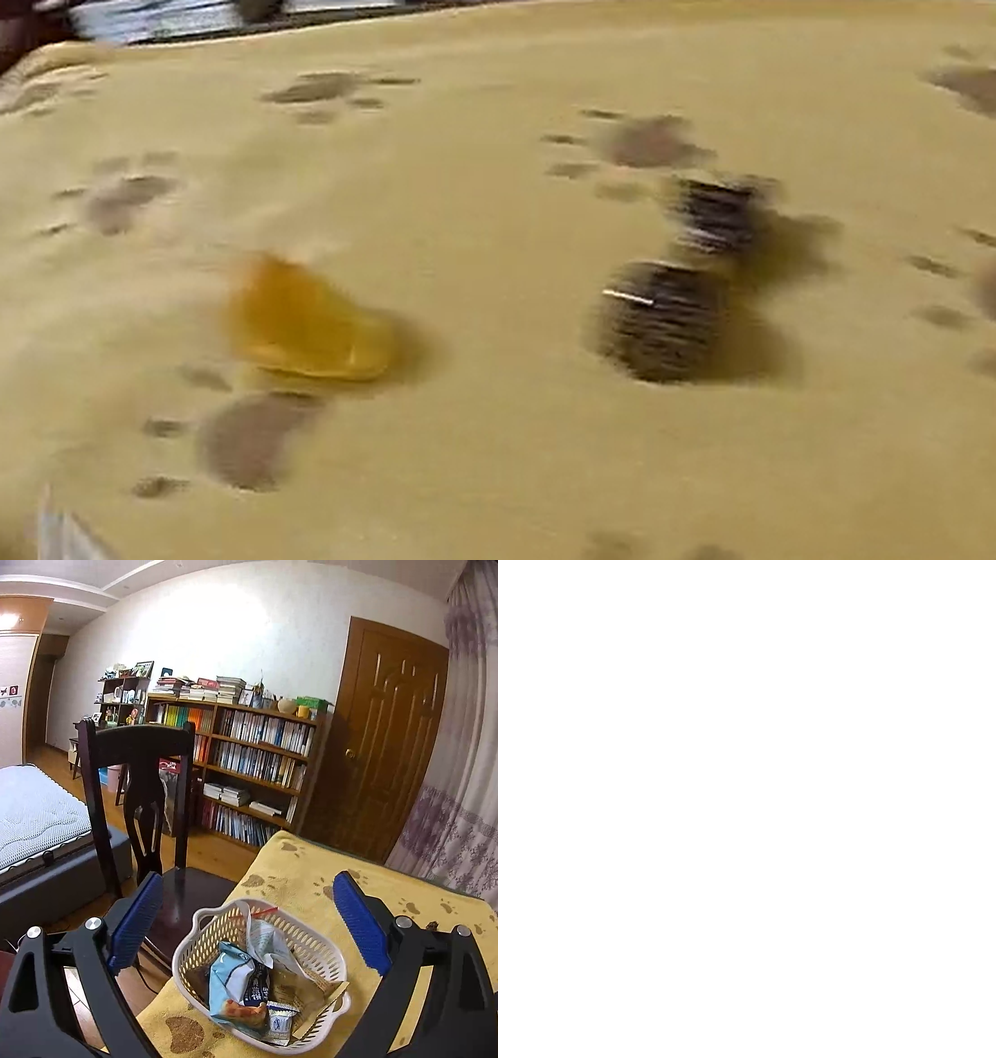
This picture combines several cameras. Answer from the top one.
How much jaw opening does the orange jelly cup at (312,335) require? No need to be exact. about 35 mm
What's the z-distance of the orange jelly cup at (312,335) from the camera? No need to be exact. about 350 mm
